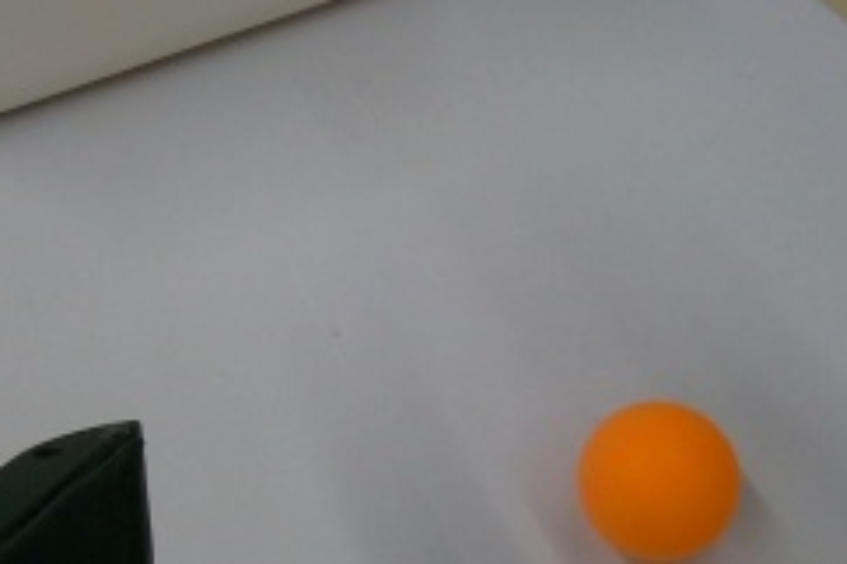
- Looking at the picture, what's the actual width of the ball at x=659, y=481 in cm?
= 4.0
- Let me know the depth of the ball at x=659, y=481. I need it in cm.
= 18.1
